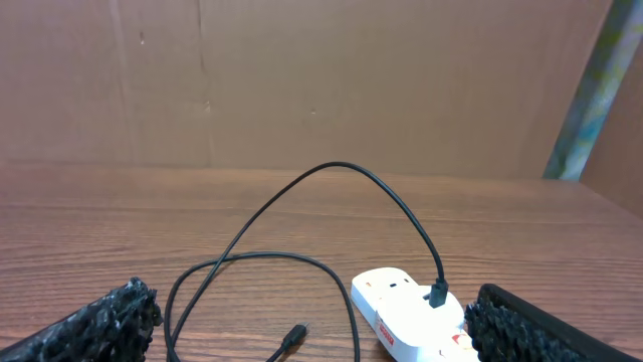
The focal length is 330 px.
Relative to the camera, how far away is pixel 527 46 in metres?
0.55

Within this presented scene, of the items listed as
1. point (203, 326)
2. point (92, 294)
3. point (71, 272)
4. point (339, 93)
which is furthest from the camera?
point (339, 93)

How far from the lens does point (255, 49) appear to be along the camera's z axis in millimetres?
550

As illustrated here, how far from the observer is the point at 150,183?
554 millimetres

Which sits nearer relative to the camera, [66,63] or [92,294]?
[92,294]

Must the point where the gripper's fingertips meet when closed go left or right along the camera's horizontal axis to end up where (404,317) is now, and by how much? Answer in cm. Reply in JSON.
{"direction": "right", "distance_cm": 6.7}

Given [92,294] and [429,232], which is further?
[429,232]

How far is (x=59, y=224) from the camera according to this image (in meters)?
0.43

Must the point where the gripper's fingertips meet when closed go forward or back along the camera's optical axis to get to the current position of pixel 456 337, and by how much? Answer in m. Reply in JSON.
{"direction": "forward", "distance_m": 0.169}

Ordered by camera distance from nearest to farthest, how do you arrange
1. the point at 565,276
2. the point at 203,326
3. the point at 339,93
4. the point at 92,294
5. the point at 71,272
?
the point at 203,326
the point at 92,294
the point at 71,272
the point at 565,276
the point at 339,93

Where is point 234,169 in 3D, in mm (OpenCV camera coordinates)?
(-161, -20, 626)

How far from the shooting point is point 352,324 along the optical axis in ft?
1.01

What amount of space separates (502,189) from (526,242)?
174 millimetres

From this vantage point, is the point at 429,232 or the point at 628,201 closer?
the point at 429,232

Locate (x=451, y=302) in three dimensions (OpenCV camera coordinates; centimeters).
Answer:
(10.8, 9.9, 26.4)

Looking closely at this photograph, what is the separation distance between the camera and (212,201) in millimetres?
510

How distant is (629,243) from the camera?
45.8 centimetres

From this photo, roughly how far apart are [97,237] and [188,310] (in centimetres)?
19.3

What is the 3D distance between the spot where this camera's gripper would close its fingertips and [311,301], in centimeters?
25.7

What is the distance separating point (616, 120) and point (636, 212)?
0.17m

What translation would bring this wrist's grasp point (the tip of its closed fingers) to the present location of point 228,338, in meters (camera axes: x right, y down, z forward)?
(-0.080, 0.107, 0.196)

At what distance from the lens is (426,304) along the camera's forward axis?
0.853 ft

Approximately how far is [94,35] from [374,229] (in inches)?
21.81

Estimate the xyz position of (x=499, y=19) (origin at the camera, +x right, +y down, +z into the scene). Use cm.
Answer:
(30.1, -26.6, 53.6)

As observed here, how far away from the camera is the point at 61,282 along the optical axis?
34.1cm

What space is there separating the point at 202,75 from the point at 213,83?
22mm

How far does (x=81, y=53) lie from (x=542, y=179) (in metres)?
0.88
